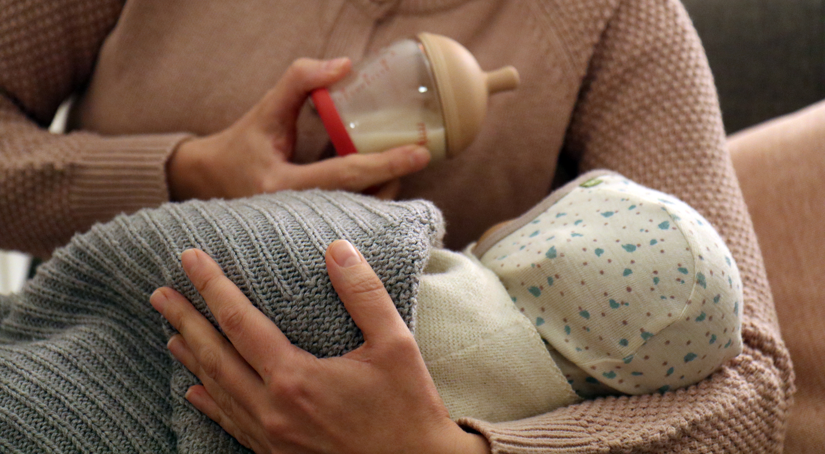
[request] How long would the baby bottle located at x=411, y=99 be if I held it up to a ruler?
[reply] That's around 13.0 centimetres.
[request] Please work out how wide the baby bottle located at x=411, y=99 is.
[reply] Something like 8.0 centimetres.
